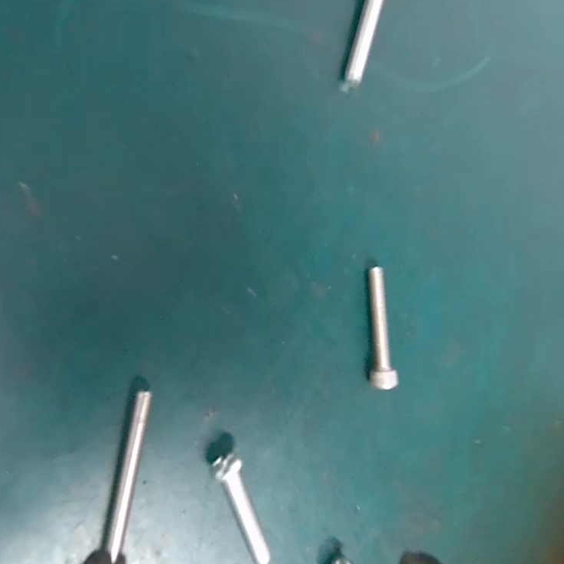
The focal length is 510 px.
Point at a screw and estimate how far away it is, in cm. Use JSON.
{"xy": [226, 468], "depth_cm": 14.1}
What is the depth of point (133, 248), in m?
0.13
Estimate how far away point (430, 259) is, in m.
0.17
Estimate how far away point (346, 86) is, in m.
0.15
